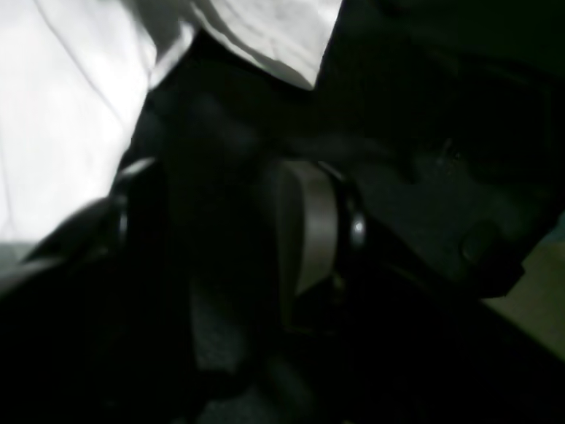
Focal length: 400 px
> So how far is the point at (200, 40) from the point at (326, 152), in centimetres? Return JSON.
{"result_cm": 8.4}
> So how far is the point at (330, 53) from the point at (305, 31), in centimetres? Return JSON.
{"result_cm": 1.8}
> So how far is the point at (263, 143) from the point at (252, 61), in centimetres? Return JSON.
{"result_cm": 4.4}
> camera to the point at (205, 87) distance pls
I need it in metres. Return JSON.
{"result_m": 0.190}
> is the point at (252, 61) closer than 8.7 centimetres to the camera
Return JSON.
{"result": false}
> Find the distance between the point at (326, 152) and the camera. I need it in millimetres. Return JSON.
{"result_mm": 204}
